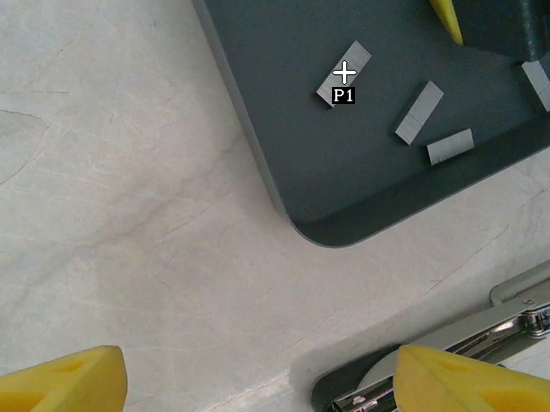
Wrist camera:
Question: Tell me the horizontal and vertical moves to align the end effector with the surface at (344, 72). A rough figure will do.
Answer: right 46mm and up 48mm

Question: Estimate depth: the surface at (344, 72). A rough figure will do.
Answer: about 209mm

